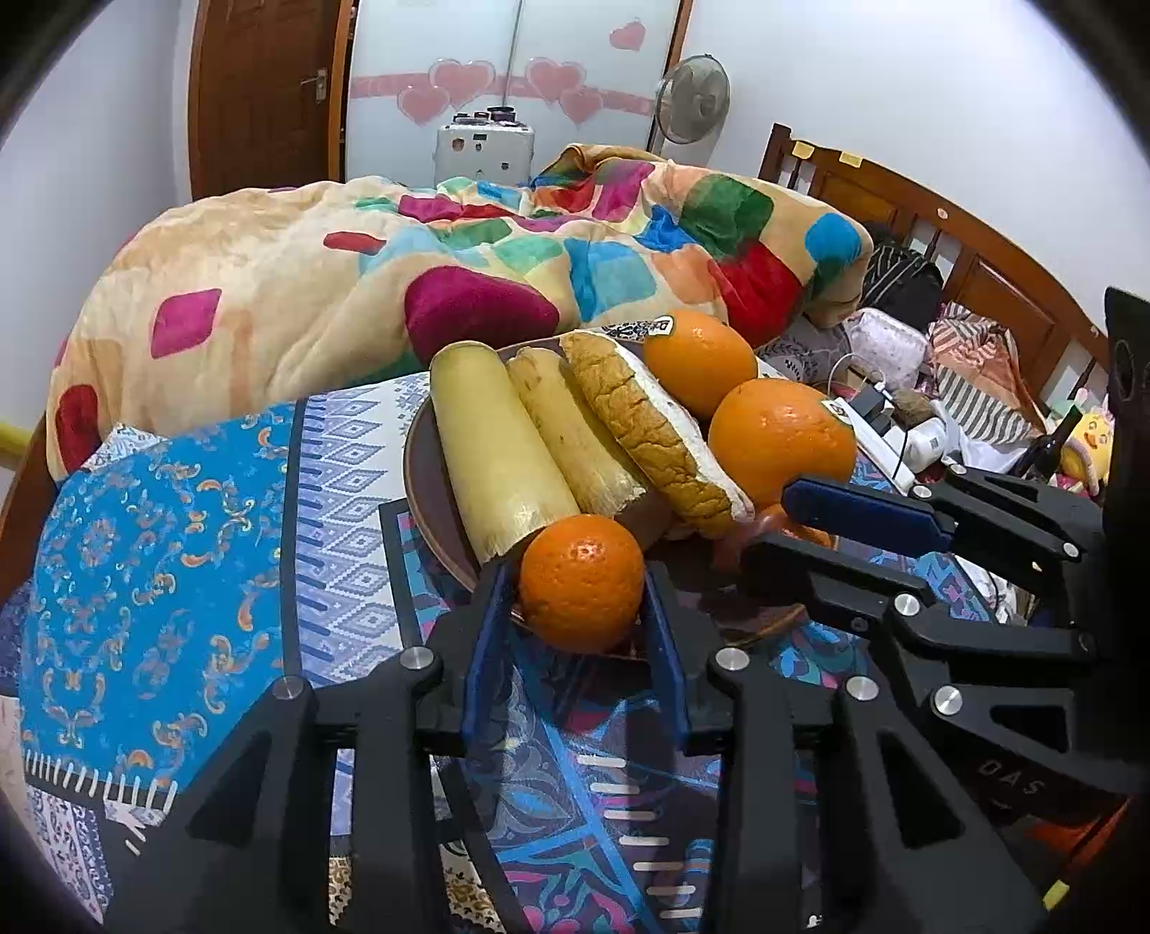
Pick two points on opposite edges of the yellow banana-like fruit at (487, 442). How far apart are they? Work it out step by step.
Actual size ~ 3.4 cm
Endpoints: (446, 465), (531, 420)
Size in the image = sqrt((531 - 446)**2 + (465 - 420)**2) = 96 px
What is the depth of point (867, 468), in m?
0.23
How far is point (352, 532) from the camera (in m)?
0.16
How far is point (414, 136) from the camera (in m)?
1.39
